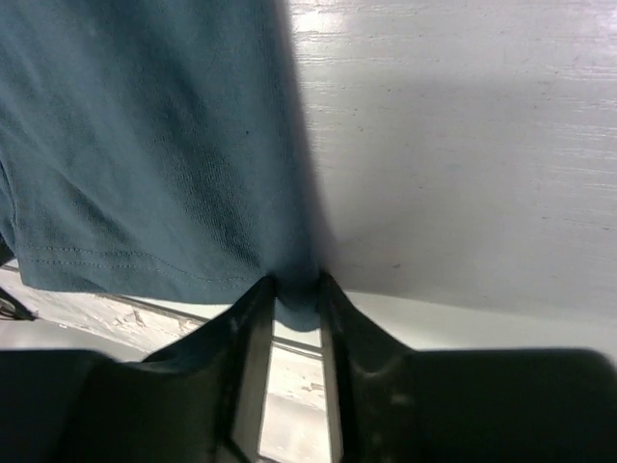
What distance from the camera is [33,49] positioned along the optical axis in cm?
10.5

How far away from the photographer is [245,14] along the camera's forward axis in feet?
0.265

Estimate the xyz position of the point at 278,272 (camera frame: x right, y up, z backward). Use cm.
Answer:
(-1.2, -1.4, -14.0)

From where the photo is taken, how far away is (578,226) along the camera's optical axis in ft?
0.302

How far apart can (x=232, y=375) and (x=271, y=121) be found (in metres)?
0.062

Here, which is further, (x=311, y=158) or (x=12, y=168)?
(x=12, y=168)

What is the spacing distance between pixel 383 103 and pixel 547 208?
0.048m

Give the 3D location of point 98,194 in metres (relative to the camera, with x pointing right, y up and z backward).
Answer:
(-0.079, 0.015, -0.141)

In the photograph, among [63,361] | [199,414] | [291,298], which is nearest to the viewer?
[63,361]

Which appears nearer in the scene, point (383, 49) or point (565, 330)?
point (383, 49)

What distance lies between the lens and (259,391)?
0.384 feet

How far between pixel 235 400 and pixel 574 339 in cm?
10.9

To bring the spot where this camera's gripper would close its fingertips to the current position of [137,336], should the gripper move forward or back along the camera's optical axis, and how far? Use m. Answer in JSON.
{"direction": "forward", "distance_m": 0.131}

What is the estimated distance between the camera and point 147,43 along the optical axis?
0.308ft

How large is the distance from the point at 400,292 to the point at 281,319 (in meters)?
0.054

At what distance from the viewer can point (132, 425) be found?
4.4 centimetres

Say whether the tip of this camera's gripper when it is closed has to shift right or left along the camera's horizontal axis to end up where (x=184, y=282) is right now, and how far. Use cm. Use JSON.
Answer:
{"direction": "left", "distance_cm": 4.9}

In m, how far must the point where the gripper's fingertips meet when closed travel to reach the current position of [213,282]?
0.035

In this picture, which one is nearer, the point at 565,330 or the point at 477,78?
the point at 477,78

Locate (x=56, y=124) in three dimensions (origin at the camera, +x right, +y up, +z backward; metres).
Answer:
(-0.083, 0.036, -0.123)

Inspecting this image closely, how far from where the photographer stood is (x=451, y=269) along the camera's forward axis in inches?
4.64

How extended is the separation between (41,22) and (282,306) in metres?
0.117

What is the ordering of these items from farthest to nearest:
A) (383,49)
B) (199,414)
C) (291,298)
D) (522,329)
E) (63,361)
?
(291,298) > (522,329) > (383,49) > (199,414) > (63,361)

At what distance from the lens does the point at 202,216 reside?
129 millimetres

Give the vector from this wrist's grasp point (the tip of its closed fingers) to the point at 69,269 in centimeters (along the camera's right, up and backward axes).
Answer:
(-10.2, 0.3, -1.9)

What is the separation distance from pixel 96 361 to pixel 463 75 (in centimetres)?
7.9

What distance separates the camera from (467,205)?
0.325ft
